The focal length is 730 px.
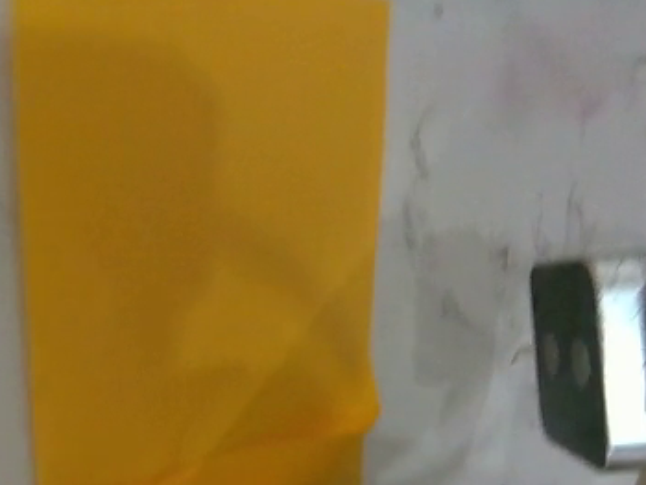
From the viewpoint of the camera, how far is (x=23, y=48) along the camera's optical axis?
0.112 m

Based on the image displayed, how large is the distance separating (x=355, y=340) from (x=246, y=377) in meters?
0.038

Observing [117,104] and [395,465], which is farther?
[395,465]

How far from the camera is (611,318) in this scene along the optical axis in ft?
0.455

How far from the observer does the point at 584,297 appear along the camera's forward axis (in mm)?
148

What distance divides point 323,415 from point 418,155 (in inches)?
2.86

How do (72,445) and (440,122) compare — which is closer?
(72,445)

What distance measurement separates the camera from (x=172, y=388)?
144 mm

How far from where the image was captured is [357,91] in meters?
0.176

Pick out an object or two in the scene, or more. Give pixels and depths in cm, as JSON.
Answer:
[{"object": "sheet", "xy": [192, 225], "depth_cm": 14.3}]

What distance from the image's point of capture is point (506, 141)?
233 millimetres

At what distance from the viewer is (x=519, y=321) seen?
0.853 feet

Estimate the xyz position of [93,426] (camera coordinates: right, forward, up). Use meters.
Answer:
(-0.043, 0.130, -0.035)

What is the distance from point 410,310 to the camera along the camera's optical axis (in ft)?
0.677

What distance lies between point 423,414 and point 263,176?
0.103 metres

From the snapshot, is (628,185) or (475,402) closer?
(475,402)

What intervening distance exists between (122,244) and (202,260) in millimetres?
20

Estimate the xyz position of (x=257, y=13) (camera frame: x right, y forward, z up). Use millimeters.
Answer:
(-13, 149, 45)
